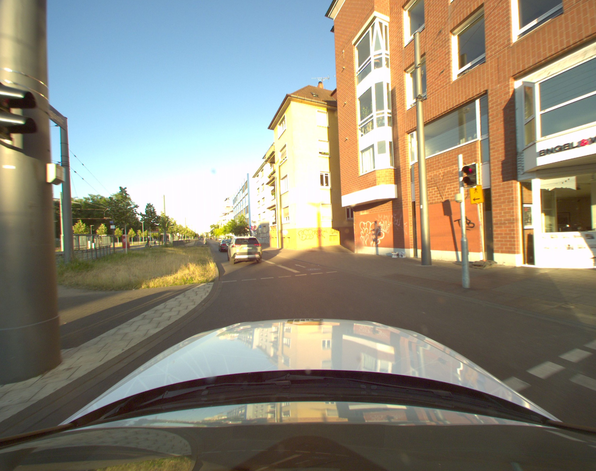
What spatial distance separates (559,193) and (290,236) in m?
19.3

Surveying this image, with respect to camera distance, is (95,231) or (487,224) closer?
(487,224)

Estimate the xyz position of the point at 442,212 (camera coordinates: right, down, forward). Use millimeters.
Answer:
(6372, -983, 10121)

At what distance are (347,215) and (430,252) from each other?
1838 cm

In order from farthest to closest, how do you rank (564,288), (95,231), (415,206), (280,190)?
1. (95,231)
2. (280,190)
3. (415,206)
4. (564,288)

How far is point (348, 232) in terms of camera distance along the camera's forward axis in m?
24.5

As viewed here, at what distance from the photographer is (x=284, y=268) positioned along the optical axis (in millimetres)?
10493

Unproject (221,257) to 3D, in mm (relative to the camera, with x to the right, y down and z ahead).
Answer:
(-6378, 1844, 17556)

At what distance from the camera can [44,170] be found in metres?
2.69

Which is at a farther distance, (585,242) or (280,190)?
(280,190)

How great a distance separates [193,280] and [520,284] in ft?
31.7

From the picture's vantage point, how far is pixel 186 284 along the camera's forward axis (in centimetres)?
741

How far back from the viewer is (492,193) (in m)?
8.33

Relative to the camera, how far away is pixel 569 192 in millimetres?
12040

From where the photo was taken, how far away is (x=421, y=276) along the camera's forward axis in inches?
291

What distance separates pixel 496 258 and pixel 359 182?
7.81 meters

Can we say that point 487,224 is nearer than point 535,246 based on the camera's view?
No

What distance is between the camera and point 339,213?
79.1 ft

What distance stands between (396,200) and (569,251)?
6684 mm

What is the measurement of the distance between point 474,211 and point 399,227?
12.6 ft

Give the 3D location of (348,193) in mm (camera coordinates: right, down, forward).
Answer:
(3072, -2679, 14908)

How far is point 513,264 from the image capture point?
786 centimetres

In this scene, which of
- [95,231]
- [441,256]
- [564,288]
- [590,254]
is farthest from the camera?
[95,231]
